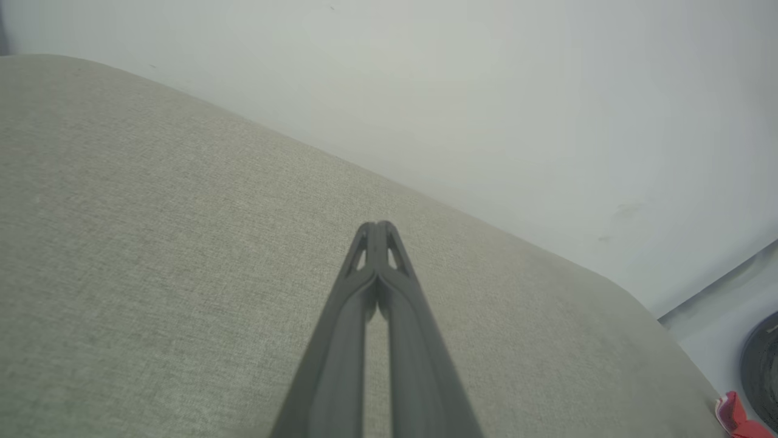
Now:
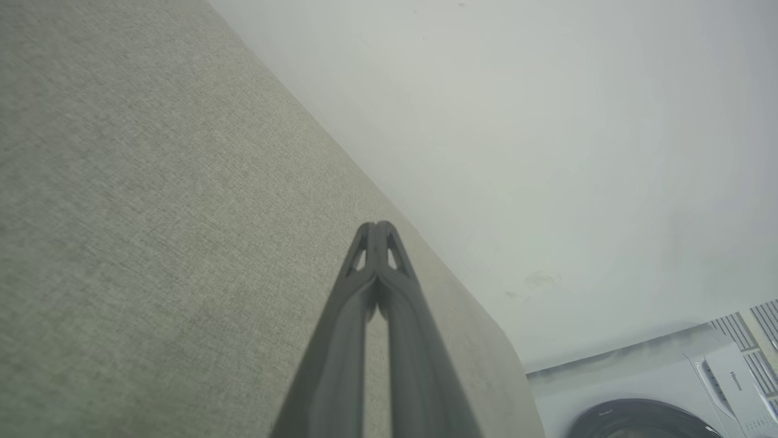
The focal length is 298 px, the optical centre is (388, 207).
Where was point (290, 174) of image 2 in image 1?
[314, 211]
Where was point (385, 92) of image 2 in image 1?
[383, 101]
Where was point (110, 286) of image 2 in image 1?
[184, 356]
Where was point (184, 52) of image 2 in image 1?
[193, 149]
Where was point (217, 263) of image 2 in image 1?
[268, 309]
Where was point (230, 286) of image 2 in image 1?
[285, 325]
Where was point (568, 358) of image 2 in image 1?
[704, 282]
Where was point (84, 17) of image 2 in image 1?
[107, 158]
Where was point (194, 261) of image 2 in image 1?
[248, 314]
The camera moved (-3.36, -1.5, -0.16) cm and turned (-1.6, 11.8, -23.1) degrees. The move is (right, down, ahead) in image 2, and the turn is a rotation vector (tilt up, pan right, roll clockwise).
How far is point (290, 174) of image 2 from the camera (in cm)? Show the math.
Match in image 1: (314, 211)
Lens distortion: small
Without the rotation = (314, 211) rotated by (1.6, -11.8, 23.1) degrees = (252, 158)
Parallax in x = 252 - 290 = -38 px
Pixels from centre = 252 - 388 = -136 px
Depth = (focal length × move right - pixels from centre × move ahead) / parallax = (298 × (-3.36) - (-136) × (-0.16)) / (-38) = (-1001.28 - 21.76) / (-38) = -1023.04 / (-38) = 26.9 cm
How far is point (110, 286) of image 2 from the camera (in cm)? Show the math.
Match in image 1: (184, 356)
Lens distortion: too large to triangulate
Depth ≈ 12.9 cm
